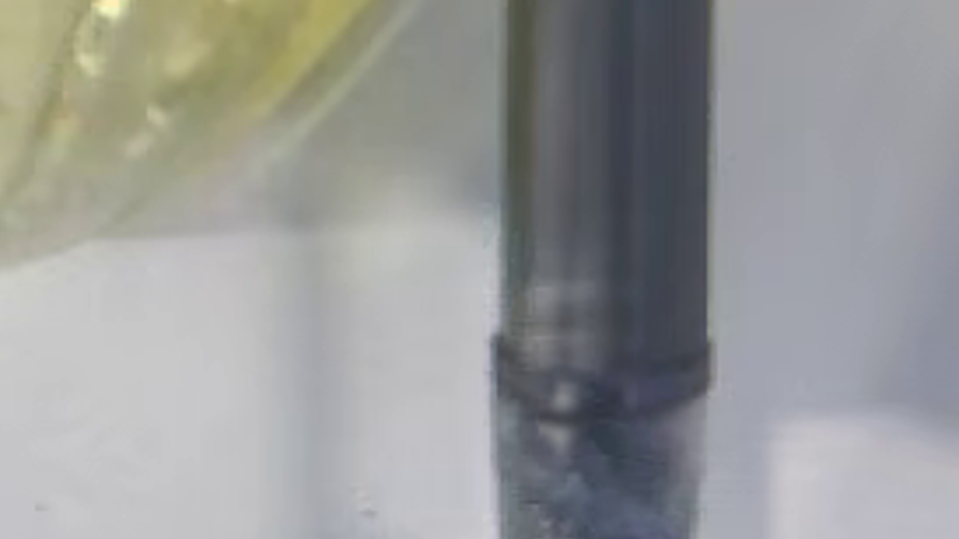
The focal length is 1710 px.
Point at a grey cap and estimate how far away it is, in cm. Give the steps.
Location: (610, 99)
Endpoints: (509, 122), (708, 127)
Size in the image = √((708 - 509)² + (127 - 122)²) = 199 px
Actual size ≈ 1.2 cm
Distance from the camera = focal length · actual size / size in the image = 1710 · 1.2 / 199 = 10.3 cm
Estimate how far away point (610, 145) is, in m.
0.102
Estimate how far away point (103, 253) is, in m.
0.181
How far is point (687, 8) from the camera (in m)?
0.104
